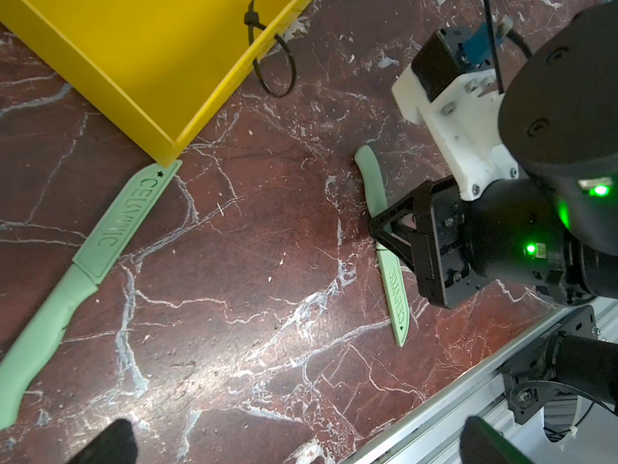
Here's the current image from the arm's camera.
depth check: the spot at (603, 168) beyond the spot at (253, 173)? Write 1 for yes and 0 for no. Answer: 0
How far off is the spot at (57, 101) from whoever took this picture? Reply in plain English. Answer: It's 18.9 centimeters away.
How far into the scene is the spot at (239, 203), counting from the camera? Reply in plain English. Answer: Around 24.0 centimeters.
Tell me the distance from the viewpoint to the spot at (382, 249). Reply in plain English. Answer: Close to 30.4 centimeters.
